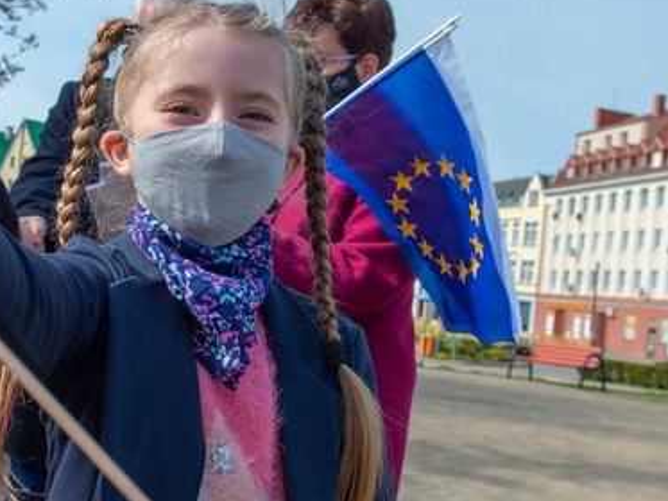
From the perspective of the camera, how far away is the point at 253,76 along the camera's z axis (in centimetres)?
163

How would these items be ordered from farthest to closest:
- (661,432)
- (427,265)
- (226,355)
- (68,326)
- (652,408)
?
(652,408) → (661,432) → (427,265) → (226,355) → (68,326)

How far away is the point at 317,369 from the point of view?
170cm

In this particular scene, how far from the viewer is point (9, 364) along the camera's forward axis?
83cm

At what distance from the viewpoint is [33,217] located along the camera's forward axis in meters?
2.42

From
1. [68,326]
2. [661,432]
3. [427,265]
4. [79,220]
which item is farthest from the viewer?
[661,432]

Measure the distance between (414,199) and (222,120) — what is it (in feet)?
4.90

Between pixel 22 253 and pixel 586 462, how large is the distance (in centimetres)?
1131

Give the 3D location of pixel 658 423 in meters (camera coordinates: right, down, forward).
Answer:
(5.26, 2.85, 18.39)

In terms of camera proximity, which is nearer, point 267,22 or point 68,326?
point 68,326

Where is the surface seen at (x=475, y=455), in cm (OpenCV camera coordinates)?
(143, 211, 1123)

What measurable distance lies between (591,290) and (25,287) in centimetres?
8145

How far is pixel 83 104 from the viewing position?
5.87ft

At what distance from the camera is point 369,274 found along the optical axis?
2.76 m

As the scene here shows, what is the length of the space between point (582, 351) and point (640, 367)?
17622mm

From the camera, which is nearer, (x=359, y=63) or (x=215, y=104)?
(x=215, y=104)

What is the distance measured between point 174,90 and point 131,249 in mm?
254

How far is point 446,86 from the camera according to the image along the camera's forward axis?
3240 mm

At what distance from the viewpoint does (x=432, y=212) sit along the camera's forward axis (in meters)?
3.04

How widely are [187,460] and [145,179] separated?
0.42 m

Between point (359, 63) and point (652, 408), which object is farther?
point (652, 408)

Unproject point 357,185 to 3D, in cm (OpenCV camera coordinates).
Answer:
(6, -18, 300)

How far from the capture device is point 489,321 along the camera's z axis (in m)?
3.14
